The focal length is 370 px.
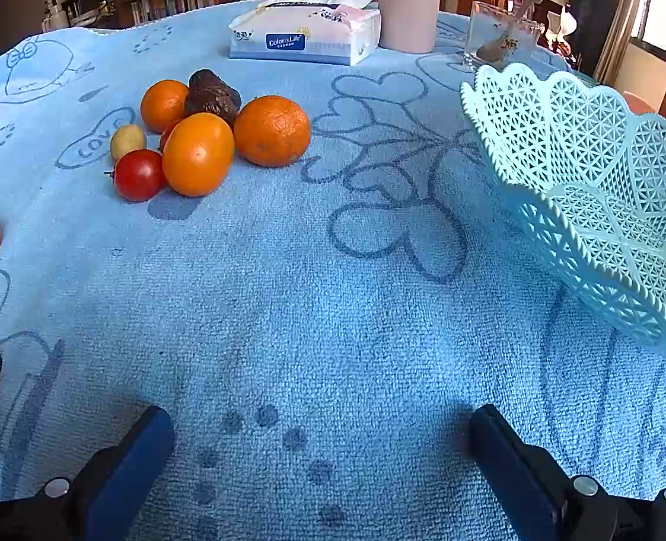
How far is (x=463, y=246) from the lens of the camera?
0.491 feet

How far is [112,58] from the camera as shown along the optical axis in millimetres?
361

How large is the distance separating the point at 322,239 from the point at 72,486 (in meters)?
0.126

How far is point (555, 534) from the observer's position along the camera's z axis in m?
0.049

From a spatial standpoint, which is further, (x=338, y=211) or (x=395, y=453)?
(x=338, y=211)

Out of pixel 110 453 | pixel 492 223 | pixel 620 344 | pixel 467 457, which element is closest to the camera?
pixel 110 453

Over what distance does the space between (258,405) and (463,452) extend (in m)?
0.066

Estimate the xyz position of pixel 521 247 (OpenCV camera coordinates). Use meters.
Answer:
(0.086, -0.012, 0.151)

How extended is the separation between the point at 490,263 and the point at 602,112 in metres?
0.165

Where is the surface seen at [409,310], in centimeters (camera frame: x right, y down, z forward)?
(2.8, 1.4, 13.0)

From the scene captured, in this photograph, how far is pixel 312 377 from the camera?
4.45 inches

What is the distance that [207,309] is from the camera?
13.0 cm

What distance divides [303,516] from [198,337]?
7.1 cm

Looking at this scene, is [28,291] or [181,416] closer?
[181,416]

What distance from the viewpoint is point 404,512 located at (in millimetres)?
84

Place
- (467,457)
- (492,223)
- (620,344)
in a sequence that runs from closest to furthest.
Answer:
(467,457) → (620,344) → (492,223)

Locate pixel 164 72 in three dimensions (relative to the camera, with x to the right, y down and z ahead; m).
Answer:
(-0.162, -0.201, 0.295)

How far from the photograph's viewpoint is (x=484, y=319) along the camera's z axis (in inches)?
5.02

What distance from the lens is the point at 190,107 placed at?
18.3 cm

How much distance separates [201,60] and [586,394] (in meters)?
0.400

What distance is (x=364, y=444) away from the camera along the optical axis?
0.323 ft

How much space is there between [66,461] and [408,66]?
35.2 centimetres

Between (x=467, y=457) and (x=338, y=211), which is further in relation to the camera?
(x=338, y=211)
